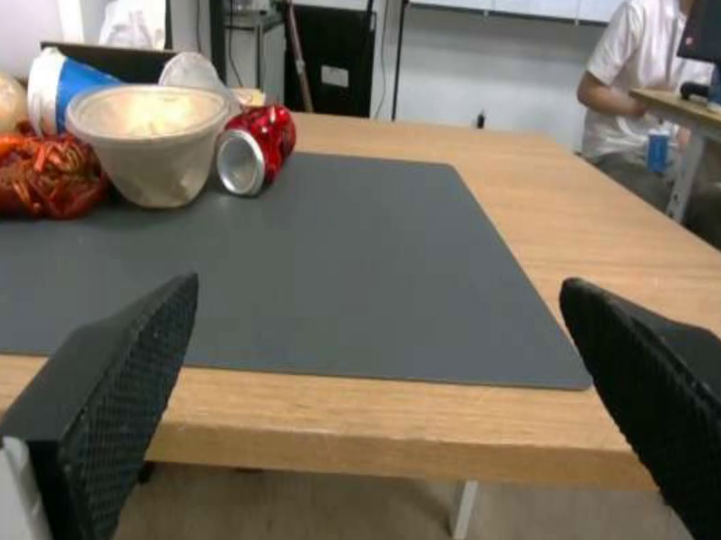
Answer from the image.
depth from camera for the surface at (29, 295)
289 millimetres

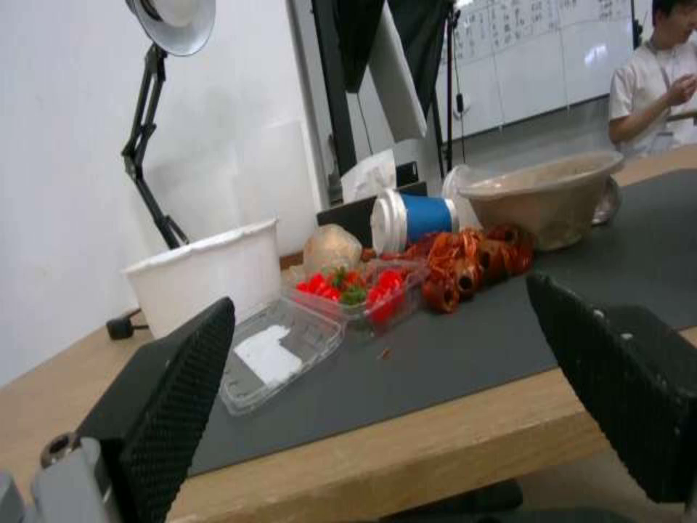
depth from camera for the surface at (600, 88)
2550 millimetres

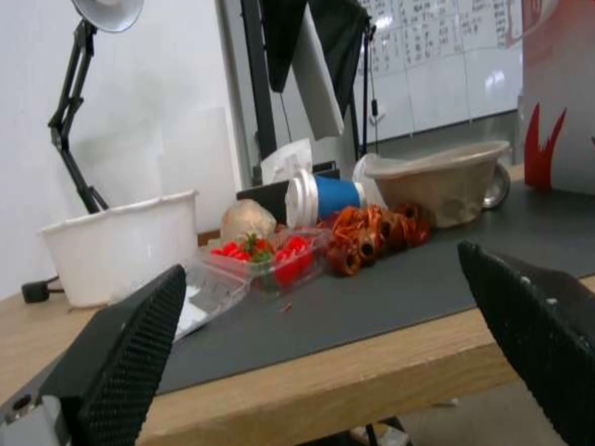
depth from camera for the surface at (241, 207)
531 millimetres

